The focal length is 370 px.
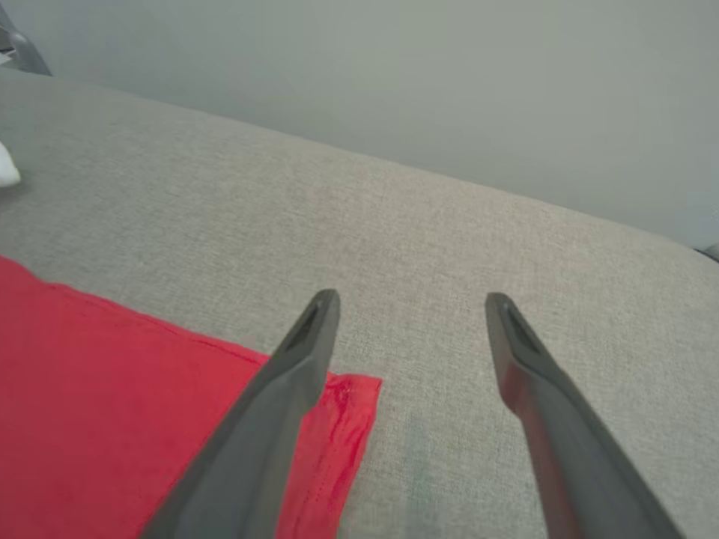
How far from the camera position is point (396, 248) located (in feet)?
0.867

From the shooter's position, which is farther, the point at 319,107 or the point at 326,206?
the point at 319,107

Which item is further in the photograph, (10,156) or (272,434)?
(10,156)

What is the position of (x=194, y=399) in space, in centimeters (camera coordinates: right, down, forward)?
(-8.3, 6.6, 19.5)

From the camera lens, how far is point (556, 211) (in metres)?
0.311

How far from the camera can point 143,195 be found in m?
0.278

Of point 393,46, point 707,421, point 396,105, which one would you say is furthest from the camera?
point 396,105

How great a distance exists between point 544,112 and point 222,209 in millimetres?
368

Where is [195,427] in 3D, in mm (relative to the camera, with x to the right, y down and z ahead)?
(-80, 77, 188)

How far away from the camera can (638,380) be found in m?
0.213

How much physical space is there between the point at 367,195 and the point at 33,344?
22.6cm

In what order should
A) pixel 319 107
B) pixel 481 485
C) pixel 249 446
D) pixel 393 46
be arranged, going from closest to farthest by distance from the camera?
pixel 249 446
pixel 481 485
pixel 393 46
pixel 319 107

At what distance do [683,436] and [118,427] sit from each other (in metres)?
0.310

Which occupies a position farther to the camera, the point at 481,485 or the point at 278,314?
the point at 278,314

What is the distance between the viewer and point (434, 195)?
309mm

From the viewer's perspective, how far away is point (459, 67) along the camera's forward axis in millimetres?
406

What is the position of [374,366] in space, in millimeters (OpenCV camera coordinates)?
(8, 56, 210)

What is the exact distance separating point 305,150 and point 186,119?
0.376ft

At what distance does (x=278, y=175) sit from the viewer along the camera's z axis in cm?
30.4

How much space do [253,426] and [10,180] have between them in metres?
0.312

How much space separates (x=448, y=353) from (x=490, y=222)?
0.420 feet

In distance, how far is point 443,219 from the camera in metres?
0.288

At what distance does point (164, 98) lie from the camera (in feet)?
2.102
